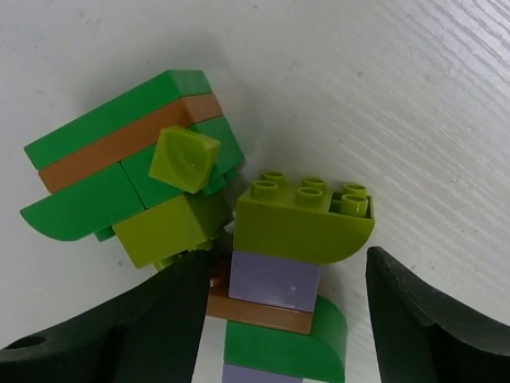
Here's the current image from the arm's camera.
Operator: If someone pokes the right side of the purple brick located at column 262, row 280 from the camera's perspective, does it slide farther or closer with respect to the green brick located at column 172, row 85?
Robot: closer
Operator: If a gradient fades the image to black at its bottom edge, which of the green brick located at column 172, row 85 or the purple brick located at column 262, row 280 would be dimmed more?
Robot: the purple brick
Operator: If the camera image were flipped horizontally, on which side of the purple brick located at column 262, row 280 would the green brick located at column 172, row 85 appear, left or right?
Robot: right
